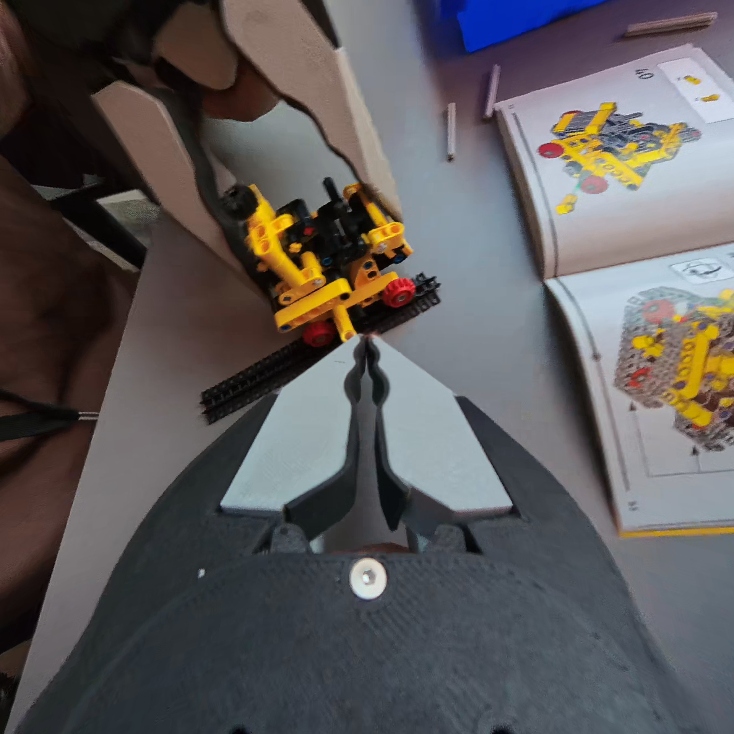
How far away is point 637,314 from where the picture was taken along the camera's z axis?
130mm

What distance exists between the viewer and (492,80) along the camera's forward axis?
0.188m

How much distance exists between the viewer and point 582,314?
13.6 cm

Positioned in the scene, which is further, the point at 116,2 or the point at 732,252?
the point at 732,252

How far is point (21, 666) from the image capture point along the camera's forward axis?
0.239 metres

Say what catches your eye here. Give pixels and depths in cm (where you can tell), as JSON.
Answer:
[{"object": "model", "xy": [317, 258], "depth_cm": 14.0}, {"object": "blue bin", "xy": [516, 20], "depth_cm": 18.9}, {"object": "chain", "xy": [278, 377]}]

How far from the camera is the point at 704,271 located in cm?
13.0

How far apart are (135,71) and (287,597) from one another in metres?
0.197

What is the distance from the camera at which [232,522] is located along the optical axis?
0.062 meters

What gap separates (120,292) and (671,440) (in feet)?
1.445

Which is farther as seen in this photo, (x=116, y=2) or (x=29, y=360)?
(x=29, y=360)

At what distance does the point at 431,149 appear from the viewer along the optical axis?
0.194 meters

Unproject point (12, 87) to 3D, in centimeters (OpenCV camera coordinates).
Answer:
(-27.3, -21.5, 23.7)

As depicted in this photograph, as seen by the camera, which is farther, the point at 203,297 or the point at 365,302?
the point at 203,297

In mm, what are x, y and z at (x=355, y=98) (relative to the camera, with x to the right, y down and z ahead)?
(-5, -104, 119)

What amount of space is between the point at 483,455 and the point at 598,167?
0.538 ft

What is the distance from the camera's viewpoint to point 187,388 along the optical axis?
0.197m

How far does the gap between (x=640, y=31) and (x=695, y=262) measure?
5.90 inches
